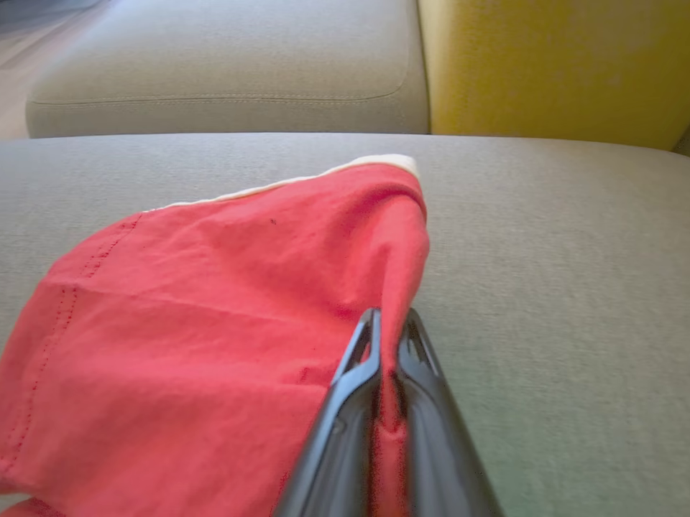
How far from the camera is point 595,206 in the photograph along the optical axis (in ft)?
0.876

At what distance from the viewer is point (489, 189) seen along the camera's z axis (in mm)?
288

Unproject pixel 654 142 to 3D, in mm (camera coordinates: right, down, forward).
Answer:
(360, -138, 381)

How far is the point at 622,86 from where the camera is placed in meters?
0.350

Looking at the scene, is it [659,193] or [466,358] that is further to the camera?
[659,193]

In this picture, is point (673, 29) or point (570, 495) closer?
point (570, 495)

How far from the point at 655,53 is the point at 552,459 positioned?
1.327 ft

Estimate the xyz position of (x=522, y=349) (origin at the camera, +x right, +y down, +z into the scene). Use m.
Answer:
(0.099, 0.051, 0.185)

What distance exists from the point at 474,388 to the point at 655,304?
0.135 metres

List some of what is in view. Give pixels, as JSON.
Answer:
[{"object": "garment", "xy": [210, 323]}]

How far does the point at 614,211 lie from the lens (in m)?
0.262

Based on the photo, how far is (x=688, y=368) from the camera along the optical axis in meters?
0.167

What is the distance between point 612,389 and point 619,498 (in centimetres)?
5.3

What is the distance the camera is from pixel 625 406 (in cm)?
15.8

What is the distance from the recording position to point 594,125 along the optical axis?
0.382 metres

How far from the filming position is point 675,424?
149mm

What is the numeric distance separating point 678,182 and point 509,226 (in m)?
0.185
